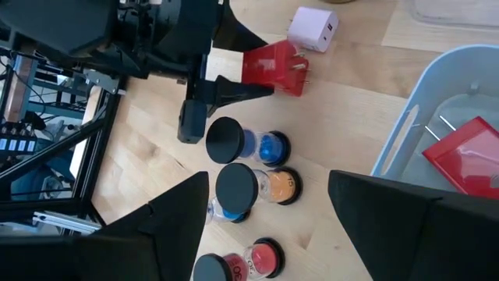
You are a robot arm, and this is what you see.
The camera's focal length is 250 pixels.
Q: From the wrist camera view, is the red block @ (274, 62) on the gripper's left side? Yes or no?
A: no
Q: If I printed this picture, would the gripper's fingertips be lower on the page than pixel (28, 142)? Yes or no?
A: yes
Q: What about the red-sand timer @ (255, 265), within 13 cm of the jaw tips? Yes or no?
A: no
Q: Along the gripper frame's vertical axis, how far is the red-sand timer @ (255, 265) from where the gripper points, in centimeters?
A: down by 17.9 cm
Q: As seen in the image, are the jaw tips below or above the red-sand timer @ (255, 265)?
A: above
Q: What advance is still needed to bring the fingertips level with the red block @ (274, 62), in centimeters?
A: 18.9 cm
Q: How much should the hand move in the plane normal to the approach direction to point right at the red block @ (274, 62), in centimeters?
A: right by 1.7 cm / up by 3.8 cm
